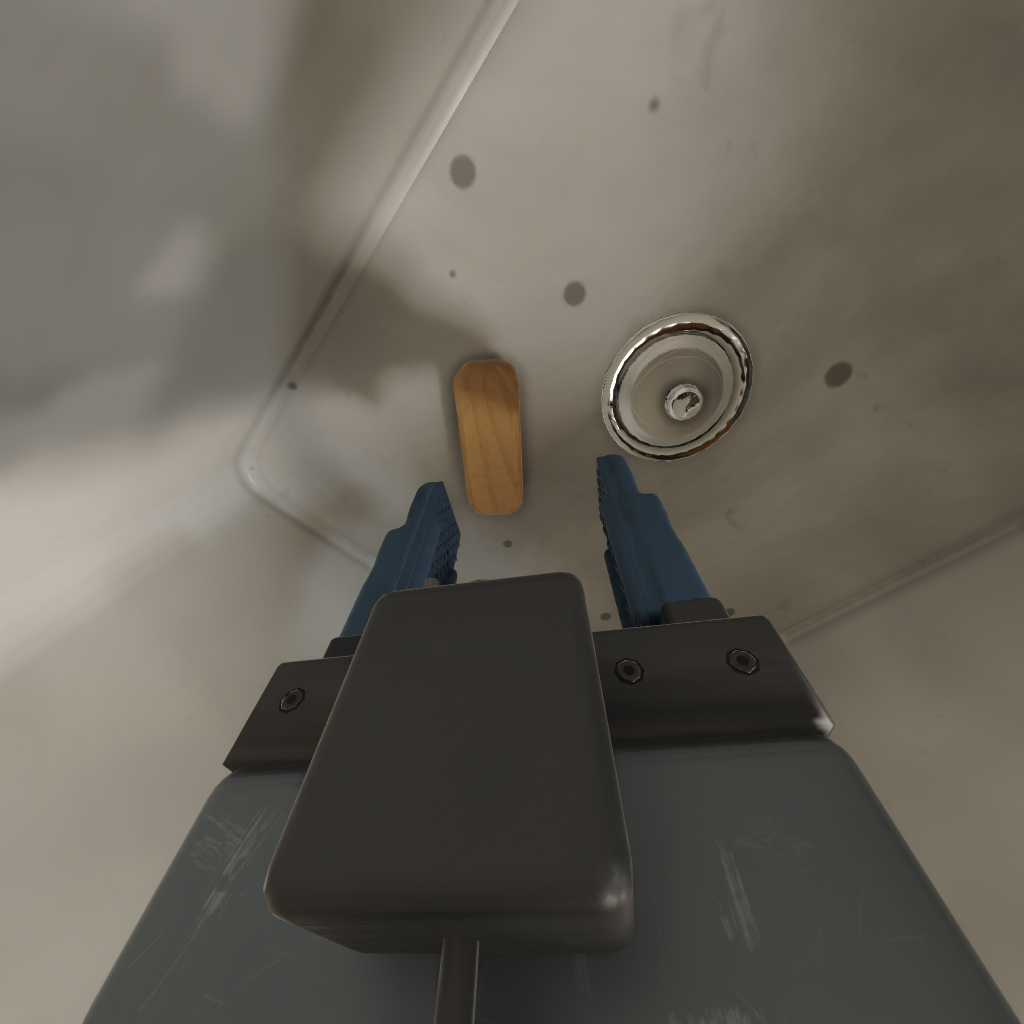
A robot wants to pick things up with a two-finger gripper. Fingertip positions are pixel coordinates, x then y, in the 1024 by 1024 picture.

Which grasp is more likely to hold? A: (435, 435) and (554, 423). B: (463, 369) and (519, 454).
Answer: A

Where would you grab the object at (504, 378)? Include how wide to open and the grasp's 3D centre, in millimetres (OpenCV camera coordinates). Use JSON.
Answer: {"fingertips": [[450, 432], [538, 430]], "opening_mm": 57, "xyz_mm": [-12, -52, 253]}

